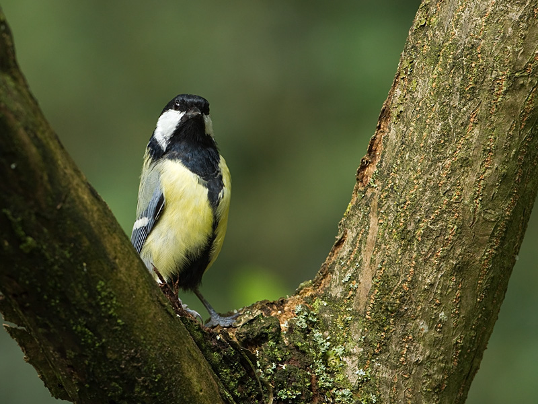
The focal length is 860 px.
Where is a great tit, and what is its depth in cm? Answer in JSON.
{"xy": [183, 199], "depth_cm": 40.7}
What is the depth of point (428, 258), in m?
0.315
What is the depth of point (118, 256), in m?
0.264
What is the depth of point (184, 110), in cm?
44.1
